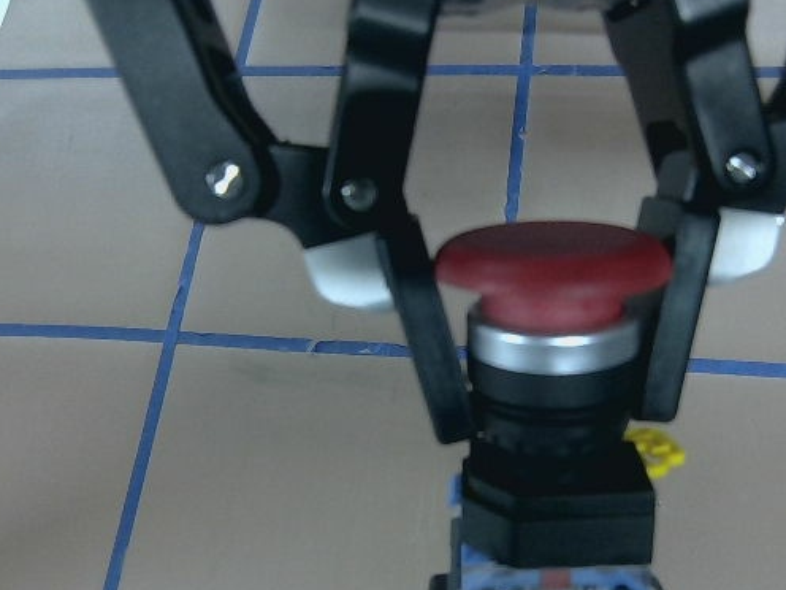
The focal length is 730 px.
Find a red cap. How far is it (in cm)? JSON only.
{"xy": [550, 276], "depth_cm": 11.8}
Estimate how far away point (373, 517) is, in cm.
47.2
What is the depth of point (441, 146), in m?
0.563
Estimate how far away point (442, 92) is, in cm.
57.9
